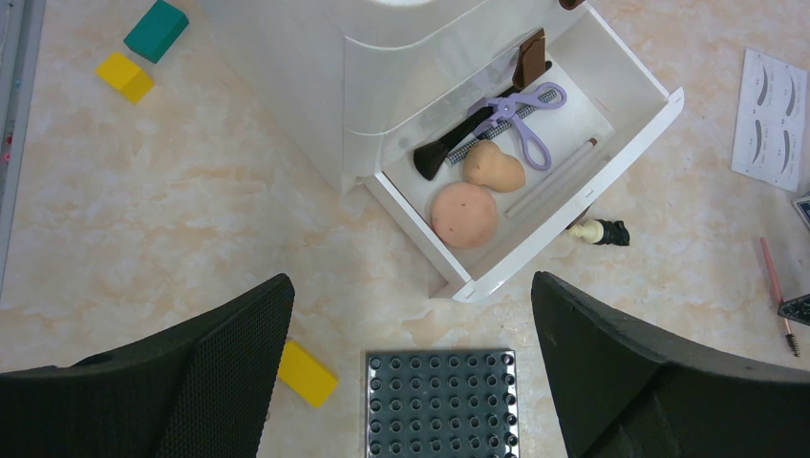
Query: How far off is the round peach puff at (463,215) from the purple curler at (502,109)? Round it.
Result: around 10 centimetres
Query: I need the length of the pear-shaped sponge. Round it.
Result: around 5 centimetres
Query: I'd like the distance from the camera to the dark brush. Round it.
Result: around 36 centimetres
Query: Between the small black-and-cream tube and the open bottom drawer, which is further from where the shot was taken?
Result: the small black-and-cream tube
